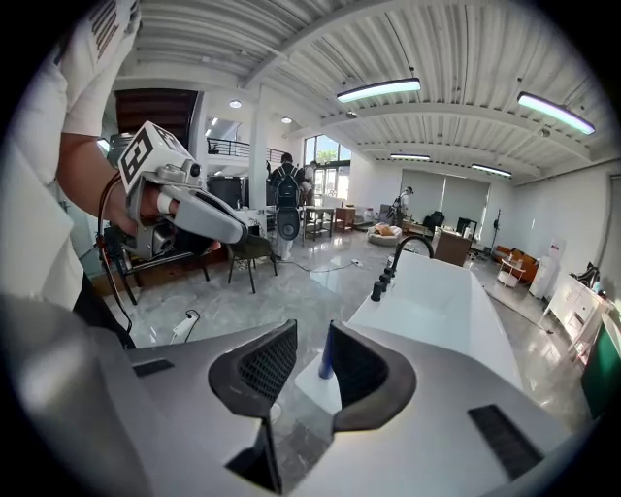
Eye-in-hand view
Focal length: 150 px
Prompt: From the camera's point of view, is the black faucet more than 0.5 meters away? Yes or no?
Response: Yes

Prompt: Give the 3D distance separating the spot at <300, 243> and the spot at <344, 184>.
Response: 3.21 meters

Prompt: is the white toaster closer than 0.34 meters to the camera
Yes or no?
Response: Not in view

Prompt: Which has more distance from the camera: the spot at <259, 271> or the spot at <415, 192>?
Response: The spot at <415, 192>

